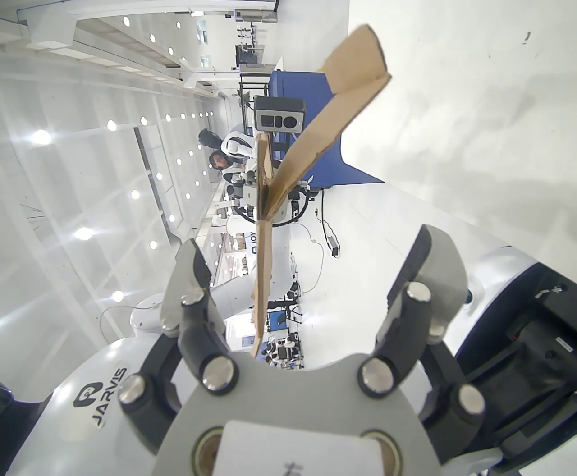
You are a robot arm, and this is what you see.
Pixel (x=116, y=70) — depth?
174 inches
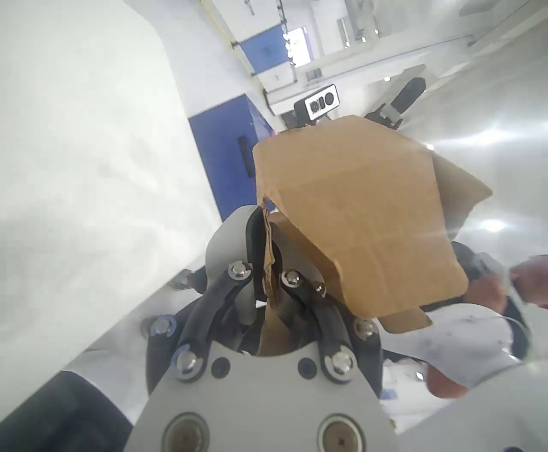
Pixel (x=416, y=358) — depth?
15 inches
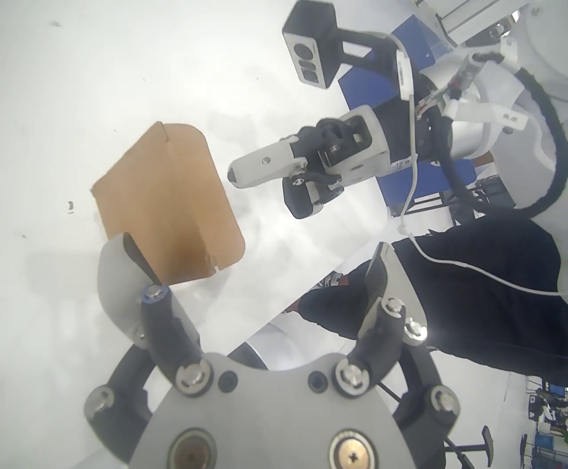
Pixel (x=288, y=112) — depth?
14 inches
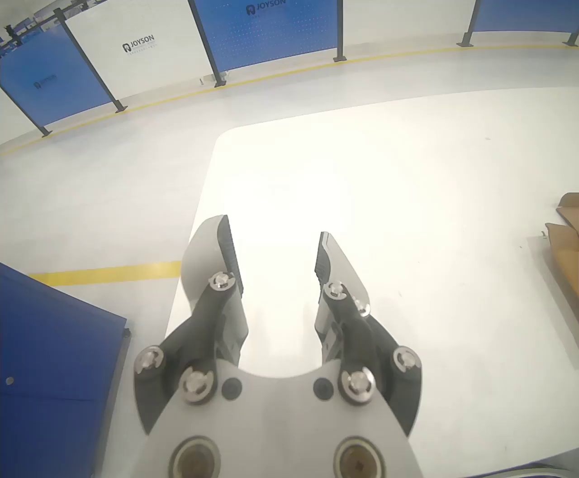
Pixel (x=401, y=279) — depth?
10 inches
